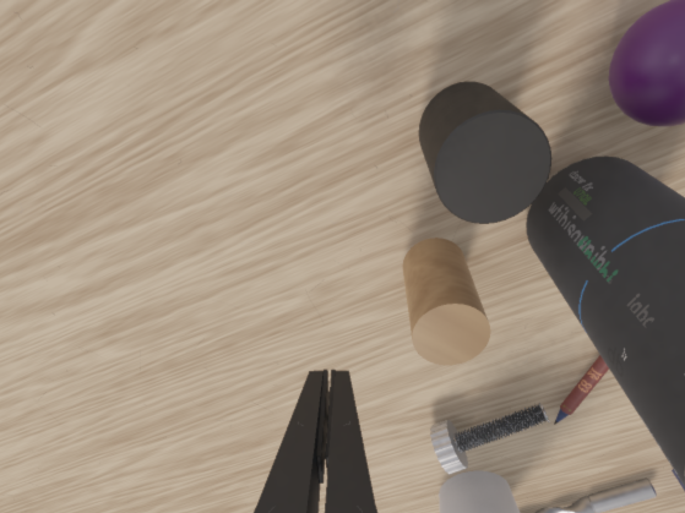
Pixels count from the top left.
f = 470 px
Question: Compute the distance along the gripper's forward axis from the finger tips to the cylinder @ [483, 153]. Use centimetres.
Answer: The cylinder @ [483, 153]: 3.3 cm.

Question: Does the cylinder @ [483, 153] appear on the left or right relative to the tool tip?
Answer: Right!

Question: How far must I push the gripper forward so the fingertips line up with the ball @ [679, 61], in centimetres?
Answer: Approx. 4.7 cm.

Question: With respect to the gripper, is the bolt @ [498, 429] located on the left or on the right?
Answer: It's right for the bolt @ [498, 429].

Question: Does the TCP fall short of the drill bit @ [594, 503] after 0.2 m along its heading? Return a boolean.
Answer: False

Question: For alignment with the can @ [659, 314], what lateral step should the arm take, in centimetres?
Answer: It comes to 8.6 cm to the right.

